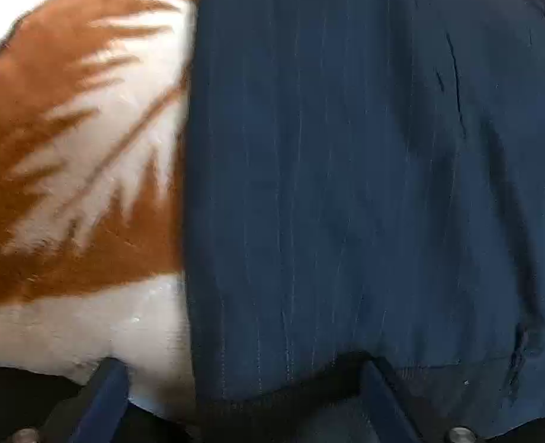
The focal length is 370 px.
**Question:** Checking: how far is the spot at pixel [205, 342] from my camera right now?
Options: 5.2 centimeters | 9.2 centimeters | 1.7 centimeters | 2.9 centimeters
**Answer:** 9.2 centimeters

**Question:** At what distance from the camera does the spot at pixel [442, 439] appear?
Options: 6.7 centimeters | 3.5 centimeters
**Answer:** 6.7 centimeters

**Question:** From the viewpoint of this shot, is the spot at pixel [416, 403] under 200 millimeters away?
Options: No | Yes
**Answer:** Yes

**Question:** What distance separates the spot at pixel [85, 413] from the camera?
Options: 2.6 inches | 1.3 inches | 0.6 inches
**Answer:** 2.6 inches

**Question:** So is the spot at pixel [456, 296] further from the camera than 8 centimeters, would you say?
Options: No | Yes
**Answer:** Yes

